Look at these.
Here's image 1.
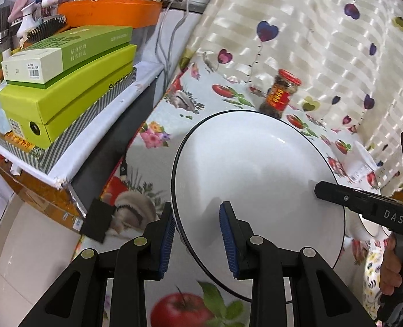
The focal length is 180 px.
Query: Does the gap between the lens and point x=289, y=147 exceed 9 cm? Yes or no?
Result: yes
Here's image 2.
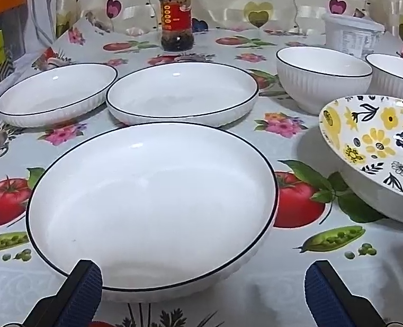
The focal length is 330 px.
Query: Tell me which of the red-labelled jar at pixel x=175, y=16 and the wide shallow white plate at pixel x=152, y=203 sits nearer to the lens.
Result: wide shallow white plate
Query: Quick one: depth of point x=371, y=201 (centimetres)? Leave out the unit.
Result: 20.5
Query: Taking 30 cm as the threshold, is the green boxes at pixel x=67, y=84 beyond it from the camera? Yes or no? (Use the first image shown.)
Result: no
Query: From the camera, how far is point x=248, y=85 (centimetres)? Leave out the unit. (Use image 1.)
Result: 54.5
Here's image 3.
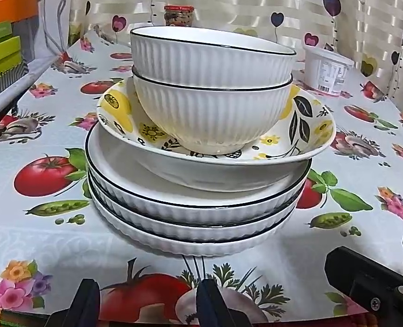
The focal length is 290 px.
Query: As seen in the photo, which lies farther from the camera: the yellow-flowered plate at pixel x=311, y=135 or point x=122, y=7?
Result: point x=122, y=7
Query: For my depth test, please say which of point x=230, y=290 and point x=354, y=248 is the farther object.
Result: point x=354, y=248
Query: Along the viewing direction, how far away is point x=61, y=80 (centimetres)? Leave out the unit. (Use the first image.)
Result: 16.1
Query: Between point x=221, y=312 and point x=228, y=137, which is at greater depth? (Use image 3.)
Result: point x=228, y=137
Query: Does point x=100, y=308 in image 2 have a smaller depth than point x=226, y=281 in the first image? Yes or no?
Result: no
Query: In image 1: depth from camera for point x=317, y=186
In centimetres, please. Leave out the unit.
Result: 15.7
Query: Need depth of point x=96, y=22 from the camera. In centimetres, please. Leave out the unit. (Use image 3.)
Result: 69.6
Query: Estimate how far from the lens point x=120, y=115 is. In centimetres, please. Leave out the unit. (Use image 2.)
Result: 32.0
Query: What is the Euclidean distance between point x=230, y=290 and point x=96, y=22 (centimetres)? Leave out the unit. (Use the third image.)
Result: 76.9
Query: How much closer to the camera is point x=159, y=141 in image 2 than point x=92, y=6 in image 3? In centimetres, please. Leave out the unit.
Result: 37.9
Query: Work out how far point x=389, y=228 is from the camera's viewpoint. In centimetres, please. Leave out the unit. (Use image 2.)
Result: 21.6
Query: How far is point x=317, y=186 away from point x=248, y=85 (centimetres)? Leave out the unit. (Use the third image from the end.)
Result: 48.3
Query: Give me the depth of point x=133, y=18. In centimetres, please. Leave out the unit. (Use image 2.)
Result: 72.1
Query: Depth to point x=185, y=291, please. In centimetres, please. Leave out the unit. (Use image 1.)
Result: 15.3
